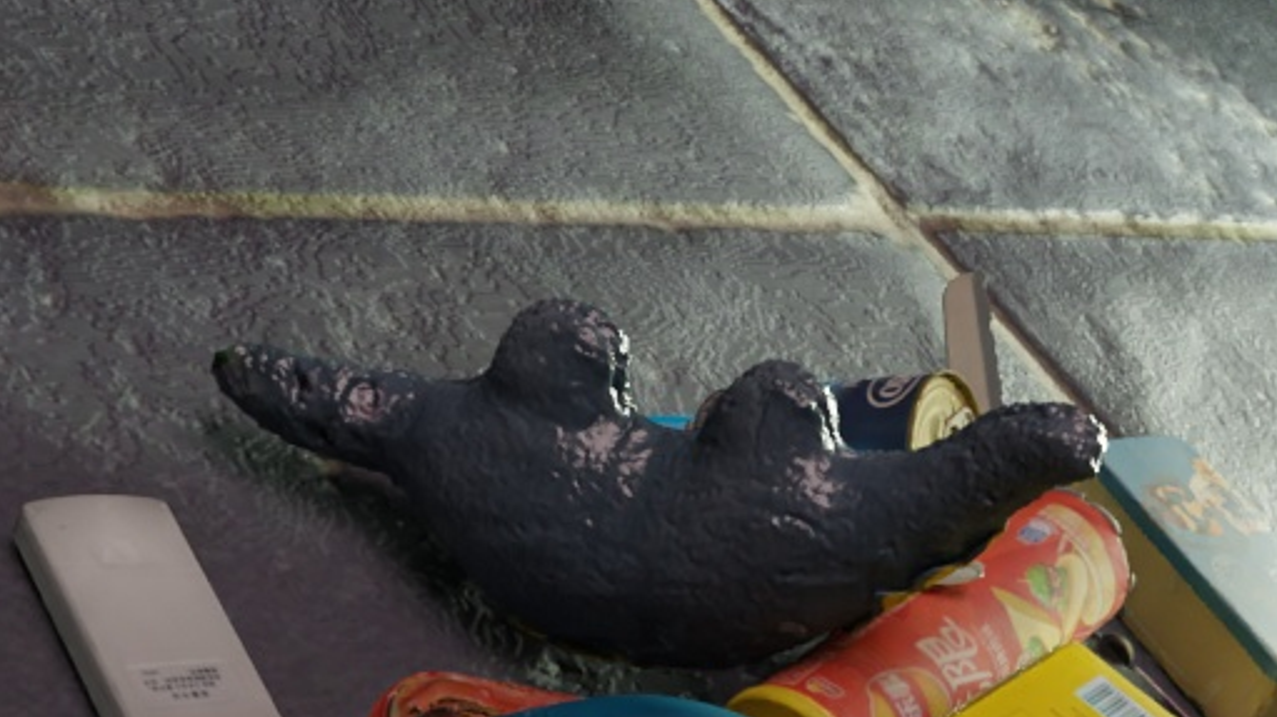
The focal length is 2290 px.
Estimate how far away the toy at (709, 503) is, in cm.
89.5
